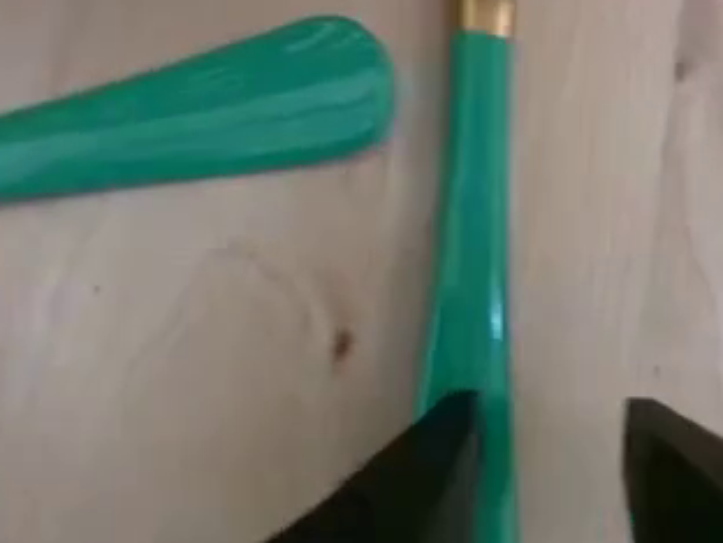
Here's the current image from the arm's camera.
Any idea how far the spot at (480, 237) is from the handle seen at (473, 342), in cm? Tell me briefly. It comes to 1.5 cm.
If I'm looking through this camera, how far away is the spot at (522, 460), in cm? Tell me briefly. Maybe 10.6 cm.
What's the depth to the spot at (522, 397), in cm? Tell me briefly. Estimated at 10.6 cm.
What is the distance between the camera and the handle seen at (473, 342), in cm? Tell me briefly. Estimated at 10.3 cm.
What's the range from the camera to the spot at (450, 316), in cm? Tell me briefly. 10.2 cm, roughly.
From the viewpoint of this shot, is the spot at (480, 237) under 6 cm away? No
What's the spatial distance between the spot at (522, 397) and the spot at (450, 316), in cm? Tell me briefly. Around 1.7 cm, point to point.
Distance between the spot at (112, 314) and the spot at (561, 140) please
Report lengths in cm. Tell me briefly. About 6.8 cm apart.
